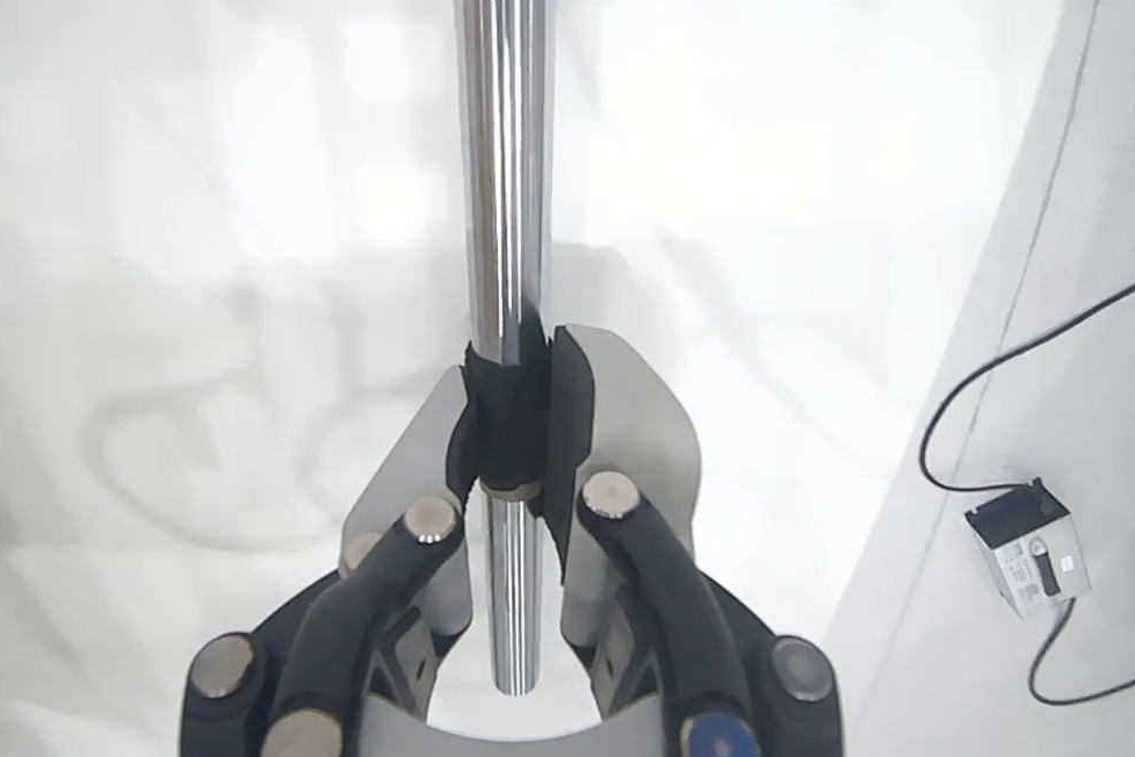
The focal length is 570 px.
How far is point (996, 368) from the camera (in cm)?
78.1
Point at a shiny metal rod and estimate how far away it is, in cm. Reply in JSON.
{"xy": [504, 287], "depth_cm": 10.0}
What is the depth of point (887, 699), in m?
1.03
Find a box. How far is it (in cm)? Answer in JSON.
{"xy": [1031, 547], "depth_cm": 80.4}
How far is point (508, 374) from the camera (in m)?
0.11
